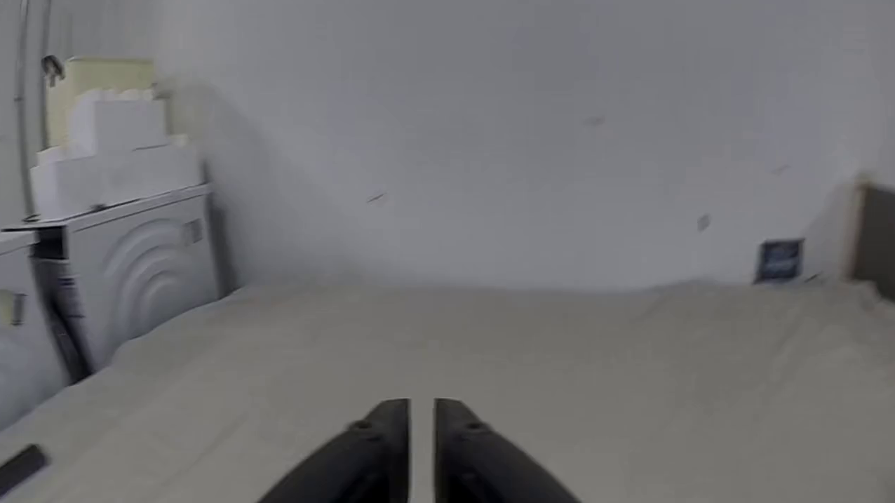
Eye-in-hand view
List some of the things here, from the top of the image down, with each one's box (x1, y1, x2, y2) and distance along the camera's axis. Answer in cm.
1. white foam box: [67, 89, 168, 155]; 84.2 cm
2. white foam box: [30, 135, 204, 220]; 77.5 cm
3. white washing machine: [19, 185, 221, 370]; 85.3 cm

